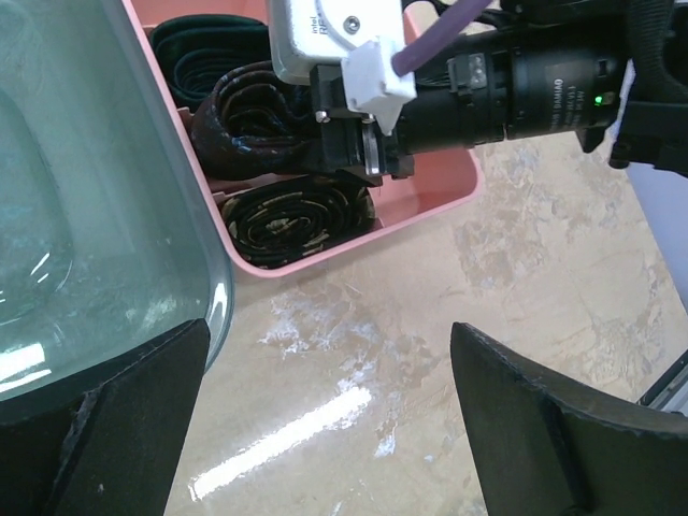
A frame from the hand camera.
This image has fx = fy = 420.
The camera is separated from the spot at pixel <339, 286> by 37.7 cm.
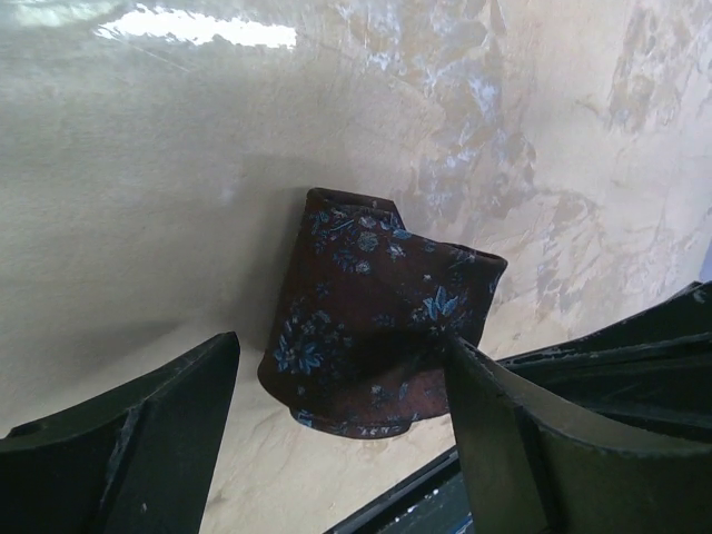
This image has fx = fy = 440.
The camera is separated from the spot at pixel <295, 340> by 14.8 cm.
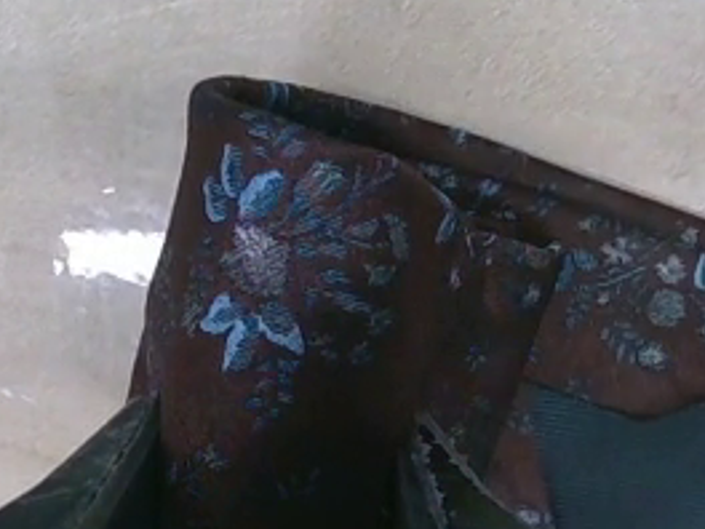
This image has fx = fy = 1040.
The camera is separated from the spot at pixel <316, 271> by 11.3 cm.
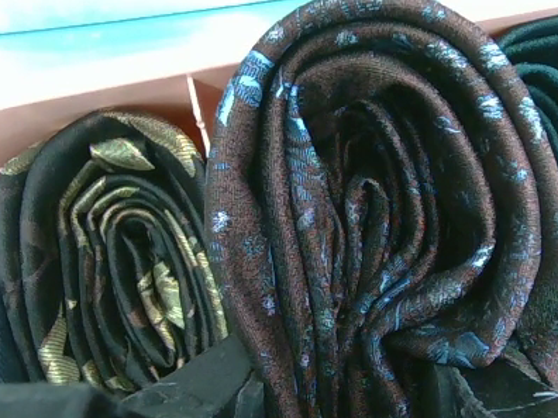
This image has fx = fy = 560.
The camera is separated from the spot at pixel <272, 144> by 9.0 cm.
